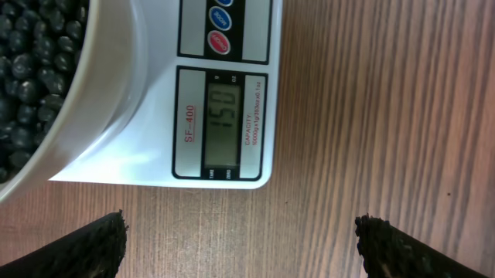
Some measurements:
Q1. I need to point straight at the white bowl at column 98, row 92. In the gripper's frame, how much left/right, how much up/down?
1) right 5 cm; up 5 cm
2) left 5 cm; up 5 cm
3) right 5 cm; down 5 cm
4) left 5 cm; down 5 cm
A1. 2)

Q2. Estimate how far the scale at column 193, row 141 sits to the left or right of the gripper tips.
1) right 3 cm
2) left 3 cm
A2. 2)

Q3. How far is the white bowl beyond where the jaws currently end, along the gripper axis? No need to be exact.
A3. 1 cm.

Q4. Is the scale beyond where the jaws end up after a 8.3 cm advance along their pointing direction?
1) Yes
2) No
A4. 2)

